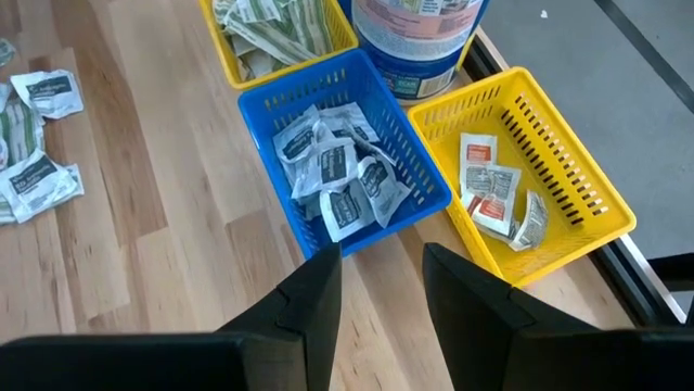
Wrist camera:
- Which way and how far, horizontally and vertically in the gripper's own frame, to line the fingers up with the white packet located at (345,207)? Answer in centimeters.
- You'd move 1.7 cm left and 5.0 cm down.
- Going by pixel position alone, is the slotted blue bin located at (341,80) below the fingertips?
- No.
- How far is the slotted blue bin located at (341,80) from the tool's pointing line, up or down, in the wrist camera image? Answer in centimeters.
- Target offset 4.1 cm up.
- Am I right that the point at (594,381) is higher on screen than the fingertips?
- No.
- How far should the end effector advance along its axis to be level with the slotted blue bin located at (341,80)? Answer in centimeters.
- About 23.1 cm, forward only.
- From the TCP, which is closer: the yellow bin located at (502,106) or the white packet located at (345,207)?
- The white packet, it's closer.
